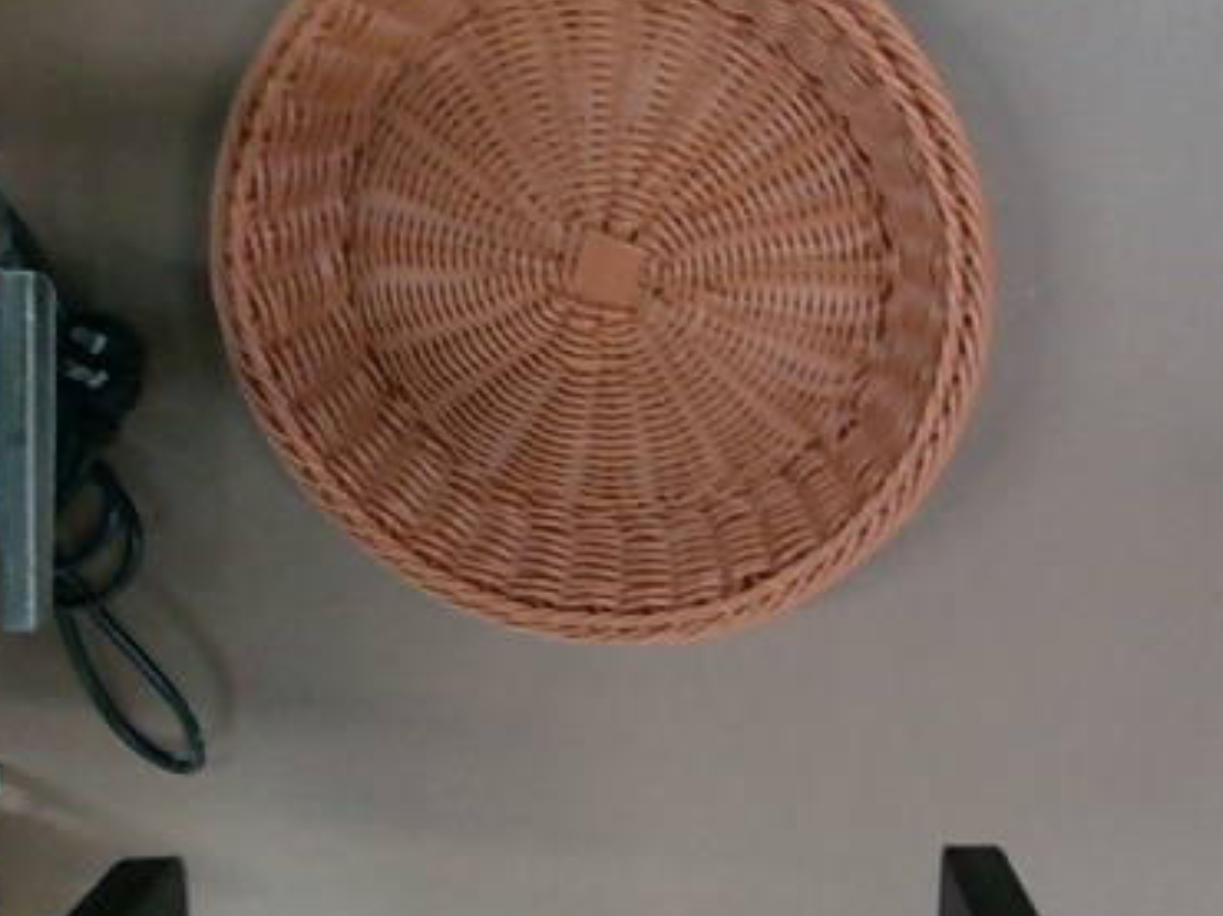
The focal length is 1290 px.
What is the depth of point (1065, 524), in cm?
55.7
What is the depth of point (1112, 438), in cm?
54.1
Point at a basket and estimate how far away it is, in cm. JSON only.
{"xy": [606, 249], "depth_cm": 51.3}
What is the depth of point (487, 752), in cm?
61.9
